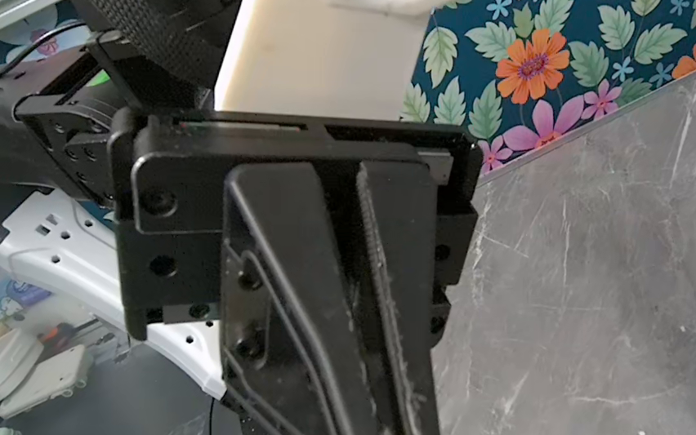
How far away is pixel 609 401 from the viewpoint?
17.27 inches

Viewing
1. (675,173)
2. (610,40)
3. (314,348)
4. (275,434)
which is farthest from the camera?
(610,40)

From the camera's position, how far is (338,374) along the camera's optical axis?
10.5 centimetres

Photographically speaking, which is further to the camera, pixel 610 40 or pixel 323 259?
pixel 610 40

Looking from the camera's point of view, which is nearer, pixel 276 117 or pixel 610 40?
pixel 276 117

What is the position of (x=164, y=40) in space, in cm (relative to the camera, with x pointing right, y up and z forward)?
(-5.8, 5.4, 19.0)

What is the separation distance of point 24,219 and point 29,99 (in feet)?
0.619

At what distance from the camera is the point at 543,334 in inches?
20.12

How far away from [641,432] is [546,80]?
46.6 centimetres

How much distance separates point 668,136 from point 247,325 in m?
0.635

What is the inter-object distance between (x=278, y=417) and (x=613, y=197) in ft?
1.848

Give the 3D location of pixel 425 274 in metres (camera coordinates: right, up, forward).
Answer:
(0.018, -0.012, 0.123)

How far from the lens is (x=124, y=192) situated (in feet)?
0.435

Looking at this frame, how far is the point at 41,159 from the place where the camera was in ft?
0.886

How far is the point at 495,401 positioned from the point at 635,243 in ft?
0.707

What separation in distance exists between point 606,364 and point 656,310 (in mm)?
71

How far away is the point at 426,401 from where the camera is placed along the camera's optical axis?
105 mm

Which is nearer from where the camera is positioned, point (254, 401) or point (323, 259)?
point (323, 259)

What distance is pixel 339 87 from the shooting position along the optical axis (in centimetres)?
14.1

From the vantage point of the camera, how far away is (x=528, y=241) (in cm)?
60.0

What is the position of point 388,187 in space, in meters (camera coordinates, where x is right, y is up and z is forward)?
(0.011, 0.007, 0.134)

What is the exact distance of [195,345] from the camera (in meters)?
0.425

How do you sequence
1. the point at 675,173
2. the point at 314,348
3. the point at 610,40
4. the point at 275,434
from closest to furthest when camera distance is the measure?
the point at 314,348, the point at 275,434, the point at 675,173, the point at 610,40
